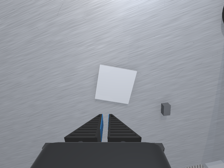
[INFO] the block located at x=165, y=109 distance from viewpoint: 30 cm
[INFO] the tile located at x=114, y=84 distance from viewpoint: 28 cm
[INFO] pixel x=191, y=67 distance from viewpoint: 28 cm
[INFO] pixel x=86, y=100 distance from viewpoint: 31 cm
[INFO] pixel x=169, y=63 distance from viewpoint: 28 cm
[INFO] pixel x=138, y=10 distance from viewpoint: 24 cm
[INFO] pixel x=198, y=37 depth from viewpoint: 26 cm
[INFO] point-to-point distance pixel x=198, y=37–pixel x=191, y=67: 7 cm
